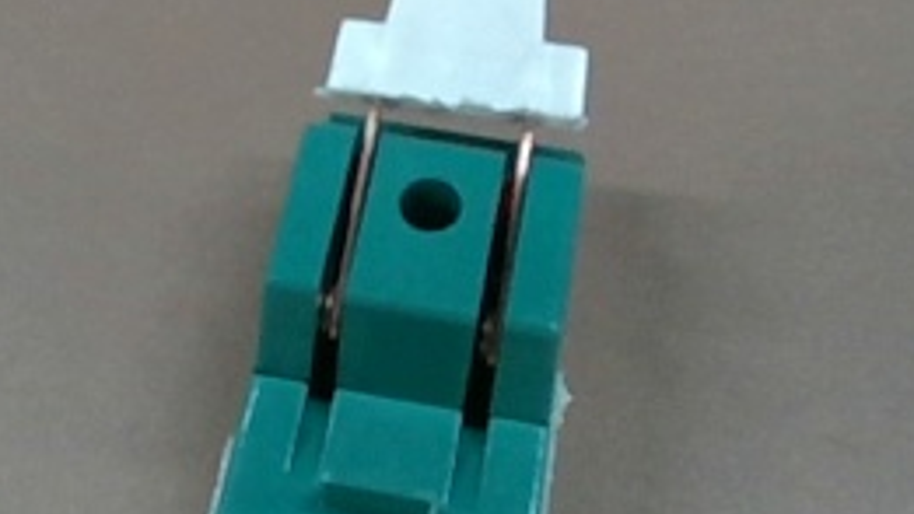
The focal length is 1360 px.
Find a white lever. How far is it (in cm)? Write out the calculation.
Position in the image: (460, 43)
Endpoints: (347, 19), (586, 51)
Apparent span = √((586 - 347)² + (51 - 19)²) = 241 px
Actual span ≈ 3.6 cm
Depth = focal length × actual span / apparent span = 1360 × 3.6 / 241 = 20.3 cm
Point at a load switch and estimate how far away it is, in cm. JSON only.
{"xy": [379, 508], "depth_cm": 17.9}
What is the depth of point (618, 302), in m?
0.234
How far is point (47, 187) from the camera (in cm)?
24.8
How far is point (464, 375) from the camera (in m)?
0.185
